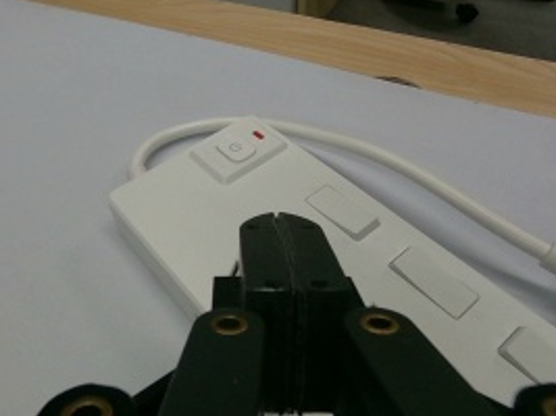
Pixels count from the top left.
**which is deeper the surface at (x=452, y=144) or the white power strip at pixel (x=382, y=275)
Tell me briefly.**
It's the surface at (x=452, y=144).

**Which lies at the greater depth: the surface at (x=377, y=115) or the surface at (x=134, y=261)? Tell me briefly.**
The surface at (x=377, y=115) is the more distant one.

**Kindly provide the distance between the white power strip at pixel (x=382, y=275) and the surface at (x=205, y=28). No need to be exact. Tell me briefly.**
30 cm

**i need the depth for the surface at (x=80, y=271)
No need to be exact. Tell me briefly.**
20 cm.

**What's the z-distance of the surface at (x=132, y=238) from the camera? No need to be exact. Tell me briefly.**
Estimated at 20 cm.

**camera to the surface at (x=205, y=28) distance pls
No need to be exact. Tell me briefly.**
Approximately 39 cm.

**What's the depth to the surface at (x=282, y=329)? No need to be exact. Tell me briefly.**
Looks like 8 cm.

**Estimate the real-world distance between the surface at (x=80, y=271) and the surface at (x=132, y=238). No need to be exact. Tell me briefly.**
About 3 cm.

